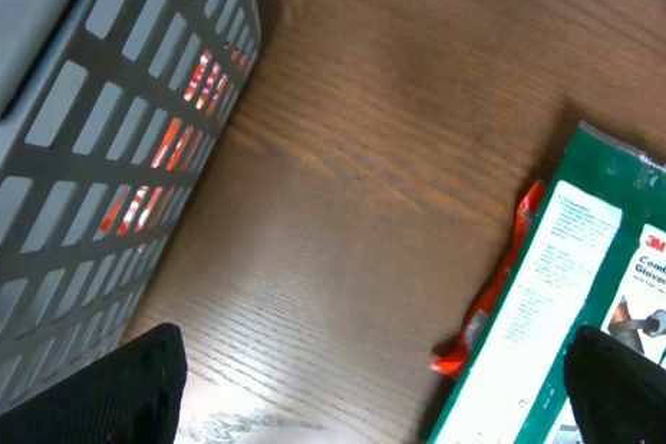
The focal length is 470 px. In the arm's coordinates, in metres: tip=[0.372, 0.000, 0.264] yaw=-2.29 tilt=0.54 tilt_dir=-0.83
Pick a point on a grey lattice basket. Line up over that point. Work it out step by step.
Grey lattice basket: pixel (48, 197)
Where the gripper would land: (346, 257)
Error right in the picture ≈ -0.106 m
Error up in the picture ≈ 0.033 m
Picture right, in the arm's axes = (cos(yaw), sin(yaw)) = (cos(-2.29), sin(-2.29)) = (-0.659, -0.752)
Picture up, in the arm's axes = (-sin(yaw), cos(yaw)) = (0.752, -0.659)
Move = error right × picture right + error up × picture up = -0.106 × (-0.659, -0.752) + 0.033 × (0.752, -0.659) = (0.095, 0.058) m
New position = tip + move = (0.372, 0.000) + (0.095, 0.058) = (0.467, 0.058) m
Distance to move = √(0.095² + 0.058²) = 0.111 m
Lined up already (within 0.02 m)? 0.111 ≥ 0.02, so no
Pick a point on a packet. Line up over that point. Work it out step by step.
Packet: pixel (635, 226)
Where the gripper would land: (346, 257)
Error right in the picture ≈ 0.204 m
Error up in the picture ≈ 0.027 m
Picture right, in the arm's axes = (cos(yaw), sin(yaw)) = (cos(-2.29), sin(-2.29)) = (-0.659, -0.752)
Picture up, in the arm's axes = (-sin(yaw), cos(yaw)) = (0.752, -0.659)
Move = error right × picture right + error up × picture up = 0.204 × (-0.659, -0.752) + 0.027 × (0.752, -0.659) = (-0.114, -0.171) m
New position = tip + move = (0.372, 0.000) + (-0.114, -0.171) = (0.258, -0.171) m
Distance to move = √((-0.114)² + (-0.171)²) = 0.206 m
Lined up already (within 0.02 m)? 0.206 ≥ 0.02, so no
